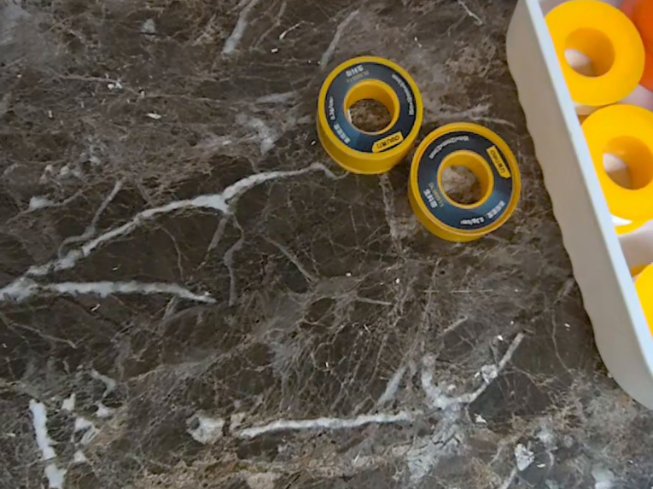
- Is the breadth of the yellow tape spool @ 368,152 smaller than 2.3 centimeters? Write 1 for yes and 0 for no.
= 0
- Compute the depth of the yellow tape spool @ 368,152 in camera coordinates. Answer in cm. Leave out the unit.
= 29.0
